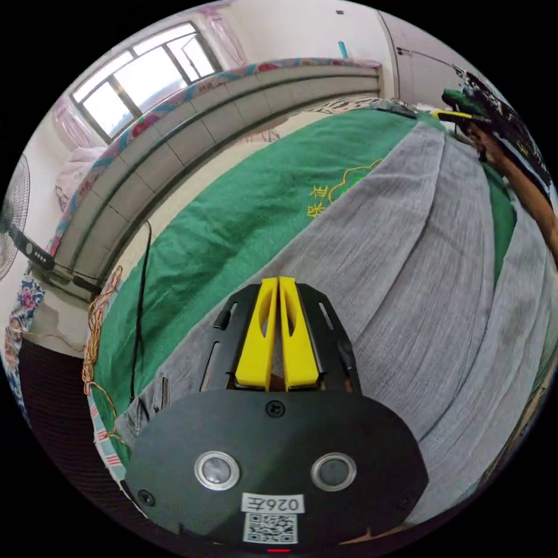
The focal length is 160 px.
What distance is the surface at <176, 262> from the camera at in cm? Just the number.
22.7
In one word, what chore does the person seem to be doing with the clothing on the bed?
folding
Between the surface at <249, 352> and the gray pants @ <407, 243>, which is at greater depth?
gray pants @ <407, 243>
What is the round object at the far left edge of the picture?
an electric fan
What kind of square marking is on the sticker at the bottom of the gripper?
a QR code
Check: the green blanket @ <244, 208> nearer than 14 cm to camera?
no
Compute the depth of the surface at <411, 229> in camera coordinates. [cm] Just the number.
13.5
